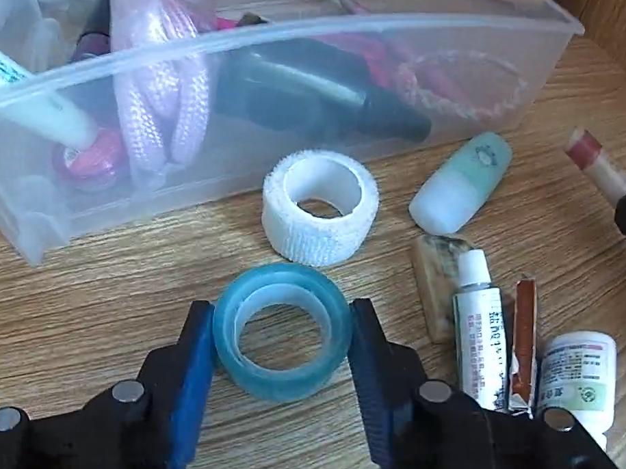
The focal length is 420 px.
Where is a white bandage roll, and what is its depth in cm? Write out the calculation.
Position in the image: (304, 238)
Endpoints: (263, 206), (376, 210)
Apparent span = sqrt((376 - 263)**2 + (210 - 206)**2) = 113 px
Physical span ~ 3.8 cm
Distance from the camera = focal length * physical span / apparent span = 420 * 3.8 / 113 = 14.1 cm
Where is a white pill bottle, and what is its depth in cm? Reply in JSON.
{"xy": [577, 377], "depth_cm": 10.1}
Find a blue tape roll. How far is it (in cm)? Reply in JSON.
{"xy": [274, 284], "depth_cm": 12.0}
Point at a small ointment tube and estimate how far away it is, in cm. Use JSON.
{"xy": [479, 312], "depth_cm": 11.6}
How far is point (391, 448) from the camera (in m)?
0.068
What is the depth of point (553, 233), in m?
0.169
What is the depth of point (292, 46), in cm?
11.4
